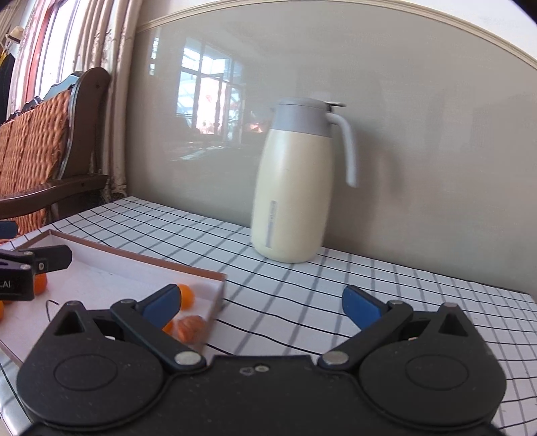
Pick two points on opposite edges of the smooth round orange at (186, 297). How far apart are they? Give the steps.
True span: about 3.0 cm
Opposite edges: (185, 284), (188, 309)
Apparent span = sqrt((188 - 185)^2 + (309 - 284)^2) = 25 px
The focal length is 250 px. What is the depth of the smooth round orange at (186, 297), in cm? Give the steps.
Depth = focal length * true span / apparent span = 250 * 3.0 / 25 = 30.0 cm
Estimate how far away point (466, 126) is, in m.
0.353
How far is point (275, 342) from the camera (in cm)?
26.0
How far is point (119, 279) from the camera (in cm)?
31.0
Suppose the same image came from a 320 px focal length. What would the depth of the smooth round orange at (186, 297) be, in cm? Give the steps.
Depth = focal length * true span / apparent span = 320 * 3.0 / 25 = 38.4 cm
